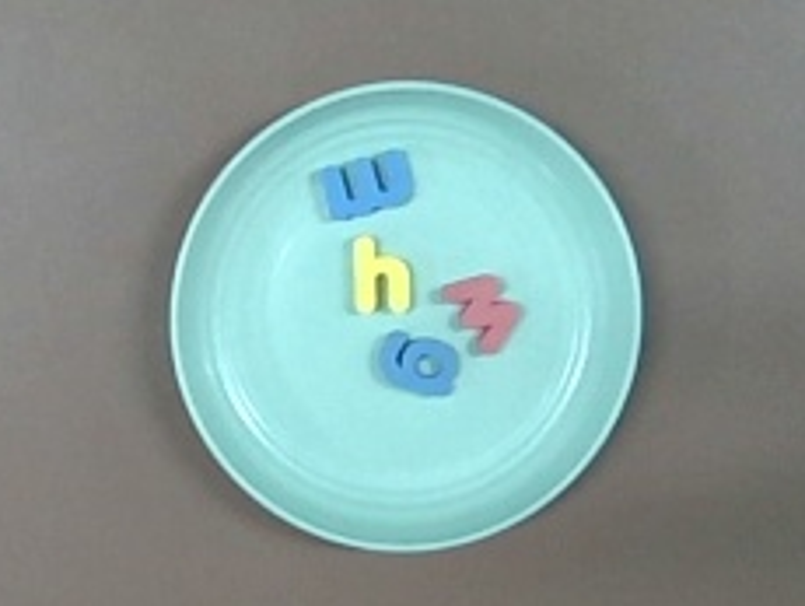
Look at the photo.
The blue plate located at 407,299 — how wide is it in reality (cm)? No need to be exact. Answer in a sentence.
Width-wise, the blue plate located at 407,299 comes in at 20 cm.
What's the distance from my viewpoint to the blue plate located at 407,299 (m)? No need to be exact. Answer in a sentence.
From the lens, the blue plate located at 407,299 is about 0.59 m away.
